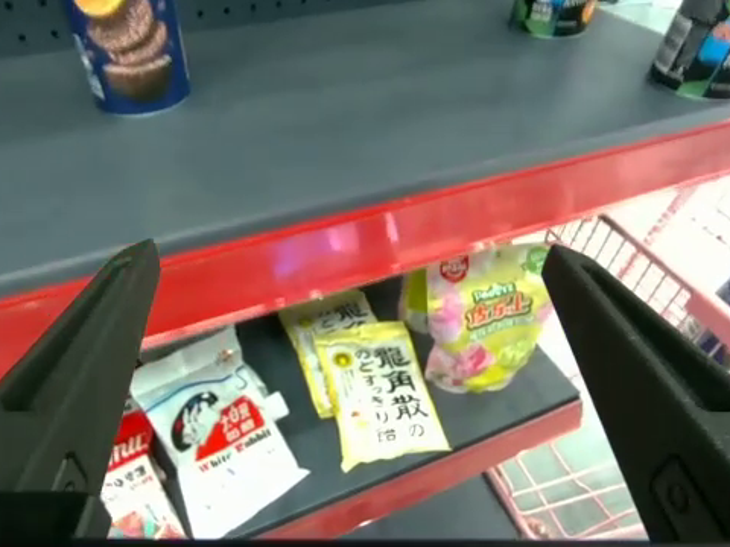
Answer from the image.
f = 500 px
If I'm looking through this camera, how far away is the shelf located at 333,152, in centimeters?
roughly 29.6 cm

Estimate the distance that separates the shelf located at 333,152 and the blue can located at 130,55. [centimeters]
roughly 14.2 cm

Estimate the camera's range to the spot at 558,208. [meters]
roughly 0.320 m

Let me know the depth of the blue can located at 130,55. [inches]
roughly 11.7 in

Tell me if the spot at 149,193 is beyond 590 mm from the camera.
no

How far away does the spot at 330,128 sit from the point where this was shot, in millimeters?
roughly 319 mm

